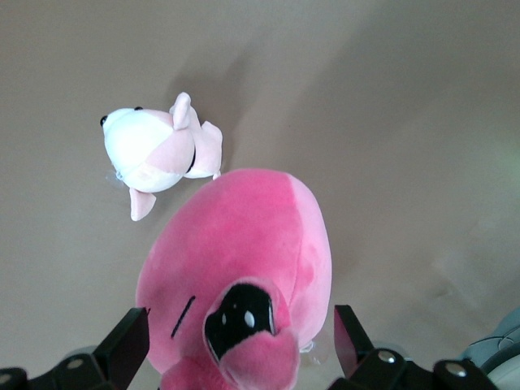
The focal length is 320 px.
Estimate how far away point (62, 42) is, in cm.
46.6
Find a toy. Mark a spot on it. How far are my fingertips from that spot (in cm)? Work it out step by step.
Where the fingertips would meet: at (241, 310), depth ≈ 16.4 cm
Toy: at (233, 286), depth ≈ 15.7 cm
Ahead = object depth - fingertip depth = 15.7 - 16.4 = -0.7 cm
Right of the fingertips ≈ -0.3 cm
Down from the fingertips ≈ -1.5 cm
Distance = √(ahead² + right² + down²) = √((-0.7)² + (-0.3)² + (-1.5)²) = 1.7 cm
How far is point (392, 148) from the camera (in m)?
0.53
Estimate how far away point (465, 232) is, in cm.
59.0
